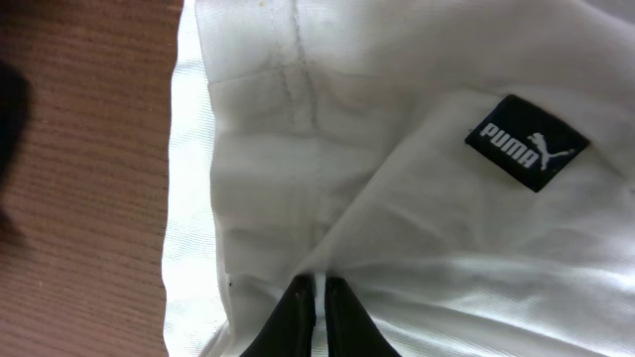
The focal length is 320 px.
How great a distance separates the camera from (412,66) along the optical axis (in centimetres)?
7.9

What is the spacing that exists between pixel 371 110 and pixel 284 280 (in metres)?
0.056

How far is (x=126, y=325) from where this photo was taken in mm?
114

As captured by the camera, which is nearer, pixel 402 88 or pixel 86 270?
pixel 402 88

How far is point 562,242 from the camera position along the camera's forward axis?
84 mm

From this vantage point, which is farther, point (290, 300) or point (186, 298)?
point (186, 298)

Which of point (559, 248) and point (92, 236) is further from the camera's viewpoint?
point (92, 236)

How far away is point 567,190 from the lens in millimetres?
81

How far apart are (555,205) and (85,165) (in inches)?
5.28

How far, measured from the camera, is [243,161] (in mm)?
90

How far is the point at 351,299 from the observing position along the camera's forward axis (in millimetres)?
76

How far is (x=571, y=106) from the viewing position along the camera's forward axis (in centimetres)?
7.7

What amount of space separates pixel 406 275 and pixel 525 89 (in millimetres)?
57

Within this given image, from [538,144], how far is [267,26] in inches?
2.92

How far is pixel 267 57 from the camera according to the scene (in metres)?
0.083

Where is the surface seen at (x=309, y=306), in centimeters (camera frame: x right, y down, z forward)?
(-0.3, 3.2, 8.1)

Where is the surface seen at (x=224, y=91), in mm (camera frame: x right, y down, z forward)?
(-25, -23, 86)
